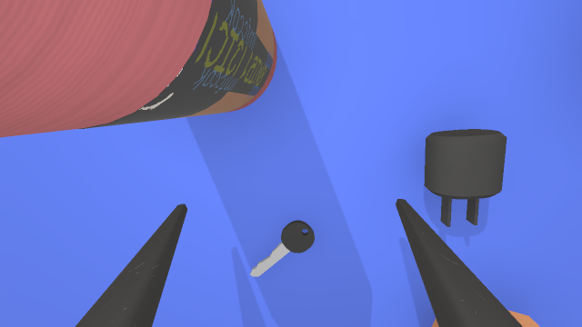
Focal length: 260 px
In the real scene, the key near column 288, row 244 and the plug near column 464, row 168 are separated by 0.10 metres, point to point.
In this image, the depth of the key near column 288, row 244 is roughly 0.15 metres.
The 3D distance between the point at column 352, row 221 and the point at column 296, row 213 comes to 0.03 metres.
